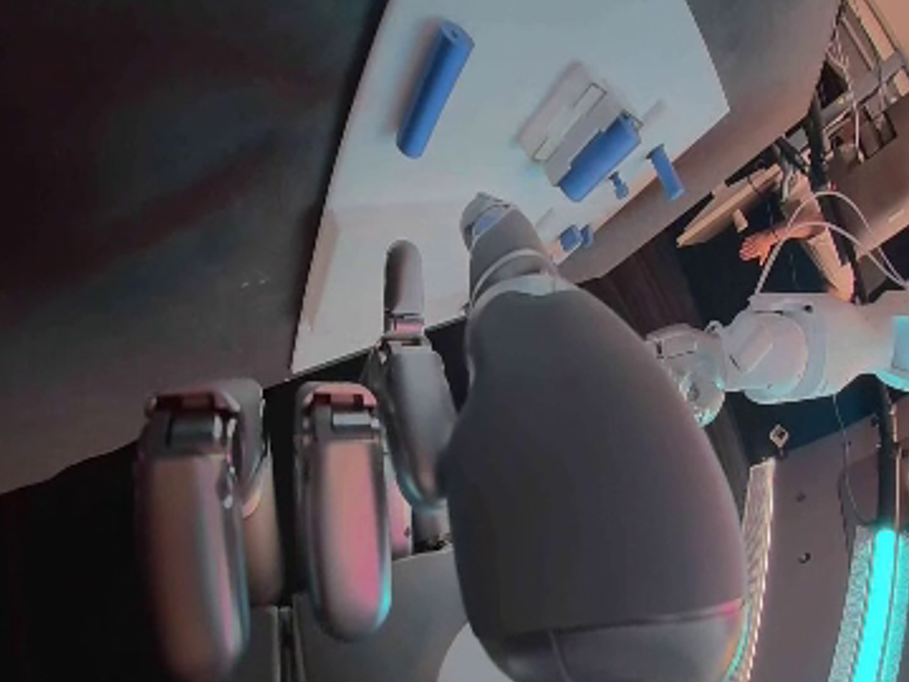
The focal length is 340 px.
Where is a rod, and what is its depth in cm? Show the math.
Location: (435, 89)
Edge pixels: (406, 156), (458, 27)
Apparent size = sqrt((458 - 406)^2 + (156 - 27)^2) = 139 px
True size ≈ 4.9 cm
Distance from the camera = focal length * true size / apparent size = 340 * 4.9 / 139 = 12.0 cm
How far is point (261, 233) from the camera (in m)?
0.156
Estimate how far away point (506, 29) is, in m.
0.118
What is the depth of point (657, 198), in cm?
45.6
